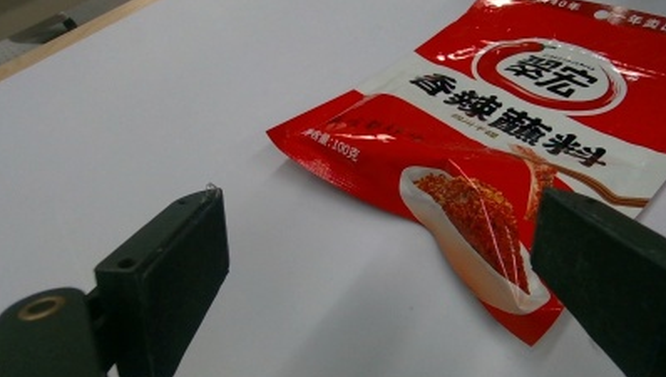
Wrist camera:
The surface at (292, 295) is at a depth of 15.5 cm.
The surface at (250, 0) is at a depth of 33.1 cm.
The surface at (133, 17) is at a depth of 34.5 cm.
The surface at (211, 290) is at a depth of 9.0 cm.
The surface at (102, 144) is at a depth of 23.6 cm.
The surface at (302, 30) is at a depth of 28.5 cm.
